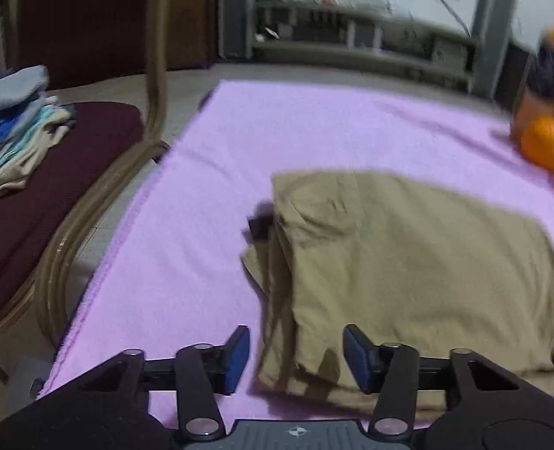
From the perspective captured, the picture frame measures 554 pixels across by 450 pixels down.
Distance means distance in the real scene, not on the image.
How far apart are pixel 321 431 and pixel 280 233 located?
6.46 inches

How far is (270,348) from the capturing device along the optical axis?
177 millimetres

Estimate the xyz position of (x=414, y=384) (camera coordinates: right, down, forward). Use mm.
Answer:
(36, 41, 71)

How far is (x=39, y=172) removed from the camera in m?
0.251

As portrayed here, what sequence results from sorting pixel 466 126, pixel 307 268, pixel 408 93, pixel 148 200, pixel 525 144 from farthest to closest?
pixel 408 93, pixel 466 126, pixel 525 144, pixel 148 200, pixel 307 268

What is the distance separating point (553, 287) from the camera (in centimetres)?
19.2

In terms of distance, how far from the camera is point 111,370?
8.0 cm

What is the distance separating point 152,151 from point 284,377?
1.059 ft

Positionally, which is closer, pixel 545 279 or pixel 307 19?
pixel 545 279

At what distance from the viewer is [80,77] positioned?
411mm

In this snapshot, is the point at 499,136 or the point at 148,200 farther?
the point at 499,136

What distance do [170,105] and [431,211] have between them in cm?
156.5

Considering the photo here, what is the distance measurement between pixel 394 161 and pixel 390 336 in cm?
25.8

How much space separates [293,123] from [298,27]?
1.954 m

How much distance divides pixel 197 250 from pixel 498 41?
2532mm

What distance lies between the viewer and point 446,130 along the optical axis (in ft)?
1.513

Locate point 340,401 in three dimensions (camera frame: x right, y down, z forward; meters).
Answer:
(0.033, 0.093, 0.150)

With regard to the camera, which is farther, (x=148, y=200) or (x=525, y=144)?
(x=525, y=144)

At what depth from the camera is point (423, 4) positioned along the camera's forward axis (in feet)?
5.718

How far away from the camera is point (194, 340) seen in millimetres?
192

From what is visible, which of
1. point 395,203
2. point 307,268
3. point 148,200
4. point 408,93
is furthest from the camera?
point 408,93

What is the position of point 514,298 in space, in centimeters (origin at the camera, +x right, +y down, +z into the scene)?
(17.1, 5.0, 18.3)

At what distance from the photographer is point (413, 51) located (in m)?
1.967
